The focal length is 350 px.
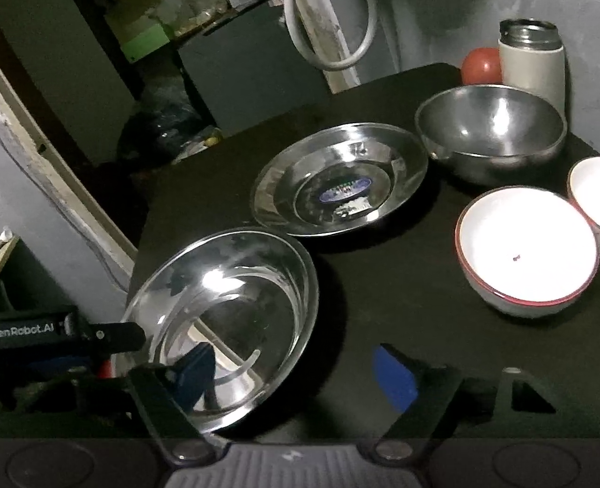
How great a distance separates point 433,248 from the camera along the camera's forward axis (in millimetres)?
224

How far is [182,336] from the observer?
9.83 inches

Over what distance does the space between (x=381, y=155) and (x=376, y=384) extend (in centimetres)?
20.5

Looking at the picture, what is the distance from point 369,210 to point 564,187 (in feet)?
0.545

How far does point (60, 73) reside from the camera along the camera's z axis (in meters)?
1.240

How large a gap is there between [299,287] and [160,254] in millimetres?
195

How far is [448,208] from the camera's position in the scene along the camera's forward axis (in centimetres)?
24.3

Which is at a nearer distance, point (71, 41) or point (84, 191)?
point (84, 191)

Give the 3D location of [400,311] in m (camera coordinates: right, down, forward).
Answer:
(0.062, 0.041, 0.201)

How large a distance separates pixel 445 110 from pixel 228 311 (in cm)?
24.5

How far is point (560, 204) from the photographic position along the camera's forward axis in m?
0.164

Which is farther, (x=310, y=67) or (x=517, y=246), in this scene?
(x=310, y=67)

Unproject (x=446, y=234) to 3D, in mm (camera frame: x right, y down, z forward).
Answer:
(103, -8, 227)

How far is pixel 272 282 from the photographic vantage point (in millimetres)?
252

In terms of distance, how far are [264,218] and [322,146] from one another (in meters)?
0.102

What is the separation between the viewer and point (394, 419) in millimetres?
156

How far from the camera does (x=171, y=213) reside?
1.309 feet

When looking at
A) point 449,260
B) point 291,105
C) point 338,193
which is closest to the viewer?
point 449,260

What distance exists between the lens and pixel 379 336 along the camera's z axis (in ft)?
0.639

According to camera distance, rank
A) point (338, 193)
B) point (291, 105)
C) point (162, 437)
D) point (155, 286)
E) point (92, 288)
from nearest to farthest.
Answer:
point (162, 437)
point (155, 286)
point (338, 193)
point (92, 288)
point (291, 105)

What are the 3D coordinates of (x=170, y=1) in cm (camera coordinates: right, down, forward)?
(-67.3, -129.9, 139.1)

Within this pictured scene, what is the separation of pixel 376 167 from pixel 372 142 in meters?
0.027
